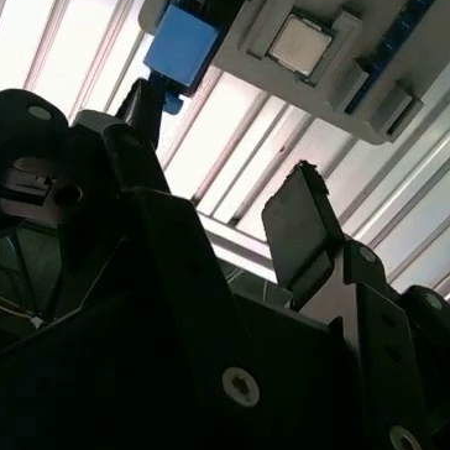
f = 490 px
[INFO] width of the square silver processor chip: 3.2 cm
